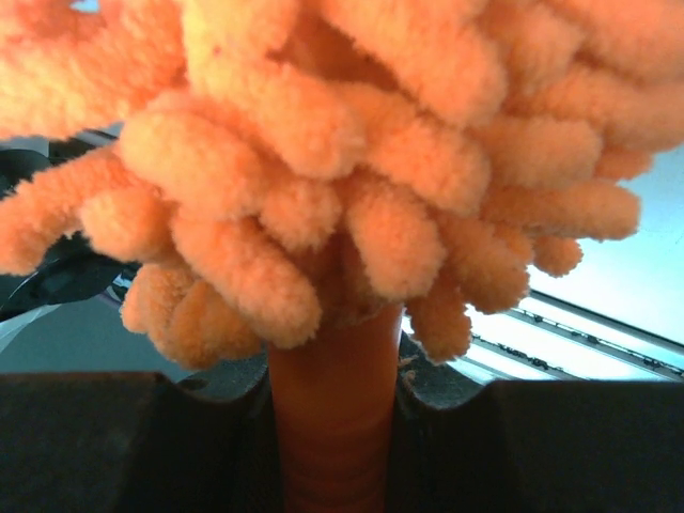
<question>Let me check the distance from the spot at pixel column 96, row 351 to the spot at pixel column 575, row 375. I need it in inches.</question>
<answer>Approx. 17.0 in</answer>
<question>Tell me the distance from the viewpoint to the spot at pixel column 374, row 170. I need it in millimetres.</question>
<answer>Approx. 55 mm</answer>
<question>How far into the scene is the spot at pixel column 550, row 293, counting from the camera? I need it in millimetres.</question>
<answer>Approx. 275 mm</answer>
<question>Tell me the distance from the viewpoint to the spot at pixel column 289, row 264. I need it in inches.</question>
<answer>Approx. 2.2 in</answer>
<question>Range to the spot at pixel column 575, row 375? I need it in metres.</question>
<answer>Approx. 0.288 m</answer>
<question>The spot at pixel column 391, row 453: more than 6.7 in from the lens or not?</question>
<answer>No</answer>
